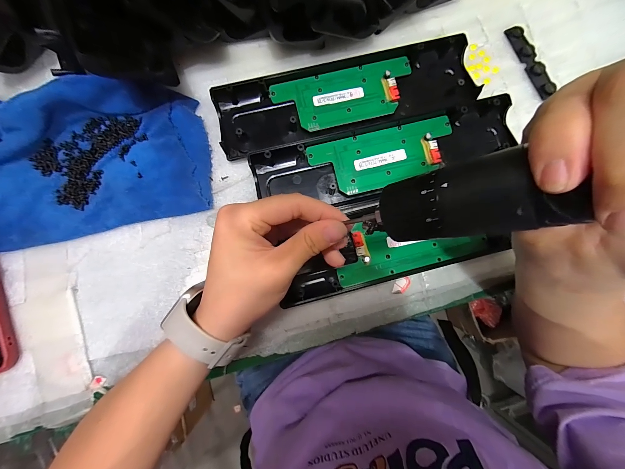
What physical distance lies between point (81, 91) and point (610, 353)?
482 millimetres

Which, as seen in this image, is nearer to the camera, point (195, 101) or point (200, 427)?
point (195, 101)

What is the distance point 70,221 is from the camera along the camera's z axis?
0.820 feet

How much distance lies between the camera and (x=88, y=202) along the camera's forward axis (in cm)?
25.4

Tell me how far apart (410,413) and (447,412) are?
33 millimetres

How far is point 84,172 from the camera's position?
0.836 ft

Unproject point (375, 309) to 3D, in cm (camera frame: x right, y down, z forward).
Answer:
(5.9, 7.0, 25.0)

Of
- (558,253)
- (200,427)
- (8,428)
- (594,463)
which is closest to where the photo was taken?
(558,253)

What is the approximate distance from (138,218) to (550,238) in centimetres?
29.7

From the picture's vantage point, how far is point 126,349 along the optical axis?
0.25 m

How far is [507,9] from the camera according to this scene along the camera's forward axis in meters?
0.28

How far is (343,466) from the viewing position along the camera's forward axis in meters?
0.23

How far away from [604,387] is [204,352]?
0.967 ft

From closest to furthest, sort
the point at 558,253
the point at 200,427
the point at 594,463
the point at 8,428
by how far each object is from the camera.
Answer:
the point at 558,253, the point at 594,463, the point at 8,428, the point at 200,427

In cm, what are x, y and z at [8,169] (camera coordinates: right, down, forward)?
(-28.8, -6.1, 25.5)

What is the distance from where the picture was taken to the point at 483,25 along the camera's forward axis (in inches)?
10.72

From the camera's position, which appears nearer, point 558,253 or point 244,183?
point 558,253

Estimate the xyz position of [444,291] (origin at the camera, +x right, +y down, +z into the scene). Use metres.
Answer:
(0.125, 0.054, 0.252)

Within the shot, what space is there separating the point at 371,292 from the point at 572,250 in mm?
153

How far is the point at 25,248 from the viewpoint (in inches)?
9.80

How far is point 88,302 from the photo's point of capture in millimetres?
245

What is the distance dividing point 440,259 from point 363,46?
0.23 metres
